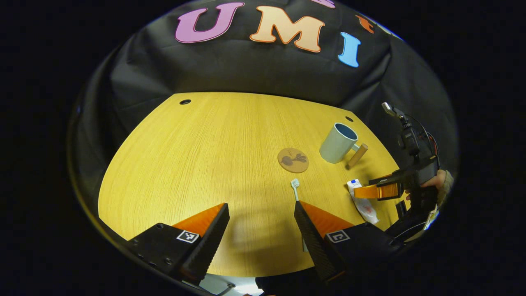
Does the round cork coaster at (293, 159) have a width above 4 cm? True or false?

True.

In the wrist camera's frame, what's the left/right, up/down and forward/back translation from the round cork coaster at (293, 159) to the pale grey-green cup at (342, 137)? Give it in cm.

11.5 cm to the right, 6.2 cm up, 4.6 cm back.

